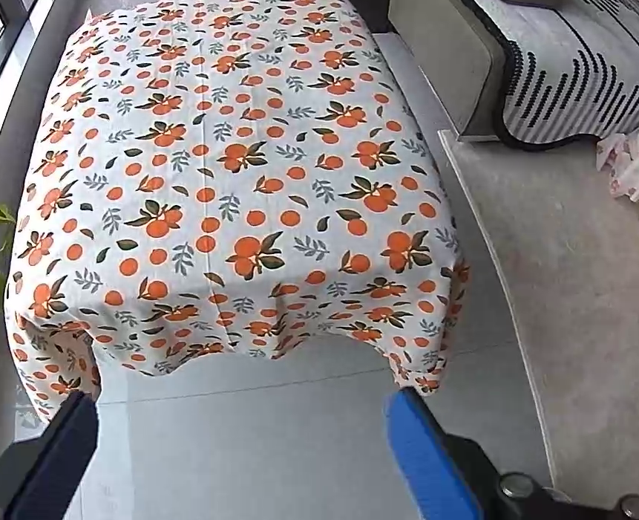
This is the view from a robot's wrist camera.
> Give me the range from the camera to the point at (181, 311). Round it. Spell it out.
Fifty centimetres
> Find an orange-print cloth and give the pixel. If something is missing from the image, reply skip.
(233, 152)
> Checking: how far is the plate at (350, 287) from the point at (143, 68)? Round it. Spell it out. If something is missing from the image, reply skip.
skip
